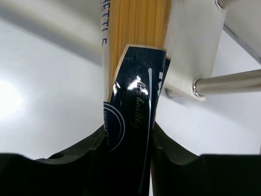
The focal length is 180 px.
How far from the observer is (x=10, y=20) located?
22.0 cm

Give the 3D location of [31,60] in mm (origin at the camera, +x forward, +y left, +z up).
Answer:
(228, 124, 47)

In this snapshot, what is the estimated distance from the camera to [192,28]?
10.39 inches

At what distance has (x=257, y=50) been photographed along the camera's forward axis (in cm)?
47.6

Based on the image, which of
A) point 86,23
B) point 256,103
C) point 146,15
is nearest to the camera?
point 146,15

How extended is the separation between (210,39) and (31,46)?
0.260 meters

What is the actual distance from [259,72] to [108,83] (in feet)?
0.566

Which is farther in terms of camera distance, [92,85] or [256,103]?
[256,103]

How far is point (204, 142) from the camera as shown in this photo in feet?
1.184

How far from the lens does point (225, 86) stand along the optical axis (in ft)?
0.716

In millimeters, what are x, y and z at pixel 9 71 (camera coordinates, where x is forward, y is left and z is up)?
(217, 144, 32)

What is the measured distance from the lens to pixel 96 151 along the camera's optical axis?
82 mm

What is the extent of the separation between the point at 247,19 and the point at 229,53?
0.291 feet

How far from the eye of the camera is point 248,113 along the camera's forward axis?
438 mm

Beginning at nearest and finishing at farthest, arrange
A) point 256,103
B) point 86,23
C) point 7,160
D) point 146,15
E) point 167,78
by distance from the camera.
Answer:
point 7,160, point 146,15, point 86,23, point 167,78, point 256,103

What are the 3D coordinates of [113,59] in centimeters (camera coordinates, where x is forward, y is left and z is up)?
(10.2, 1.0, 2.2)

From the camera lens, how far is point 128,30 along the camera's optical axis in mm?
100

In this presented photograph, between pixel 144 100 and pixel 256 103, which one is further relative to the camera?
pixel 256 103

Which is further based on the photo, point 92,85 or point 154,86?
point 92,85

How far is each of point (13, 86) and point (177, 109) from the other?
0.843 ft

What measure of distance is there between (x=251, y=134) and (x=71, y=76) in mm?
455

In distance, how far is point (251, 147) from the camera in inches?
17.26

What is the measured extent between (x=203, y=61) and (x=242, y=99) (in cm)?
23.7
